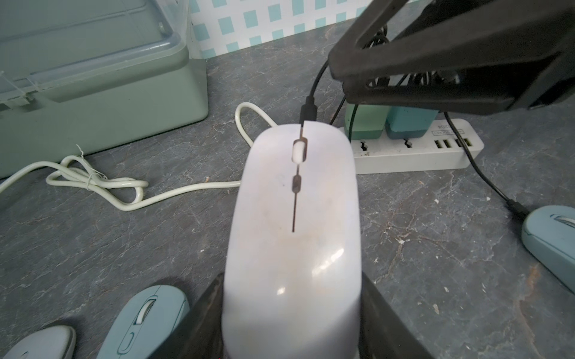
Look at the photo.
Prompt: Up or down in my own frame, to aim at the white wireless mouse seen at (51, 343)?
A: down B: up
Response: A

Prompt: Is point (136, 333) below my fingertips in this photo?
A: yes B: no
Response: A

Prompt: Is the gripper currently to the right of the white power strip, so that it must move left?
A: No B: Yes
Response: A

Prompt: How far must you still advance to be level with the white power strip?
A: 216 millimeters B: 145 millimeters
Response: B

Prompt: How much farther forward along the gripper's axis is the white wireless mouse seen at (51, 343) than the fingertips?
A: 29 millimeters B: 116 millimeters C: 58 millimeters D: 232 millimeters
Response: A

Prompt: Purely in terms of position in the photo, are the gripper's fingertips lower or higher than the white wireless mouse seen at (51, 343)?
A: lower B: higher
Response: B

